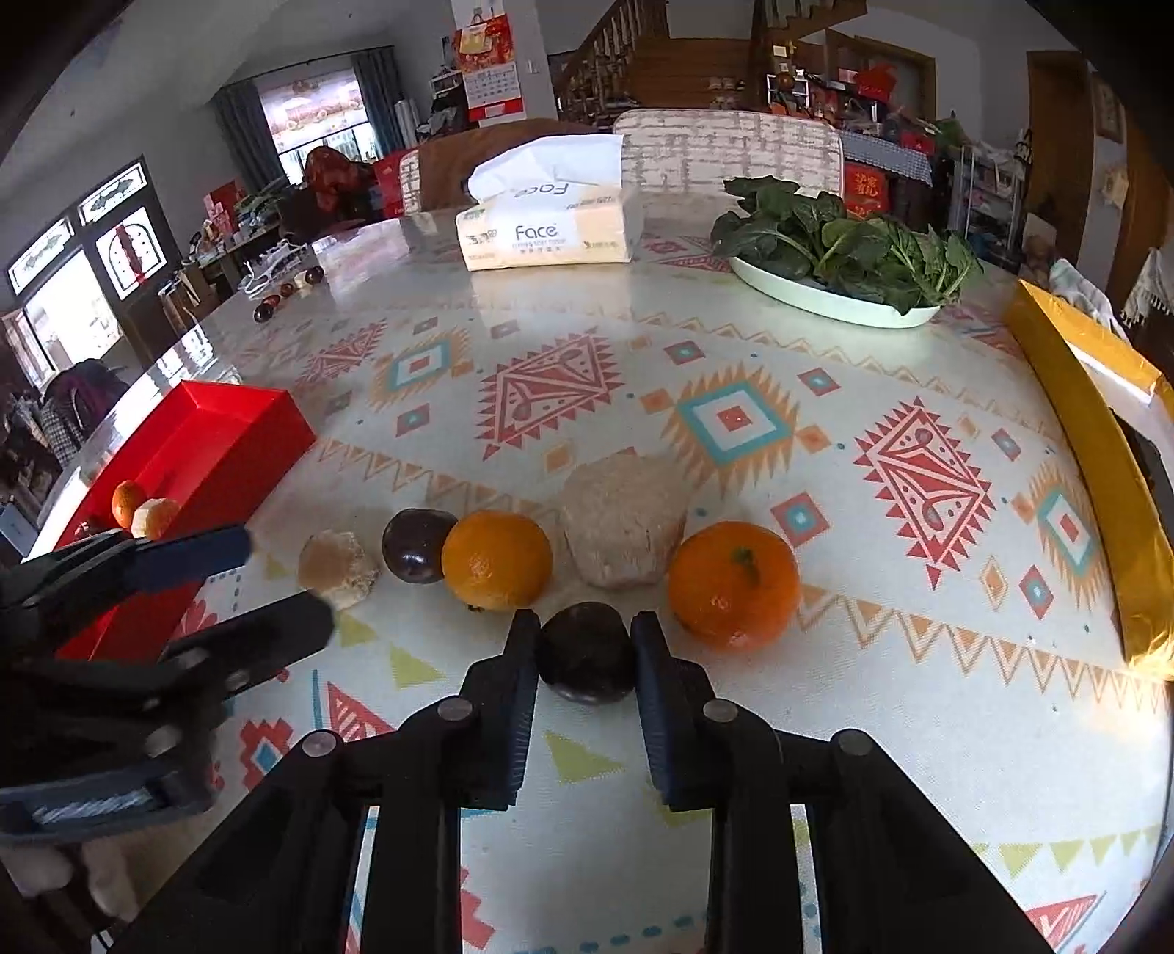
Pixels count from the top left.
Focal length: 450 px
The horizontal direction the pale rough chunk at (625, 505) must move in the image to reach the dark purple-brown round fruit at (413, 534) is left.
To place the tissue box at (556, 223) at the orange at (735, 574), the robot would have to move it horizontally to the right in the image.
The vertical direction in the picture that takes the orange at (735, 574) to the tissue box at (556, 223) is up.
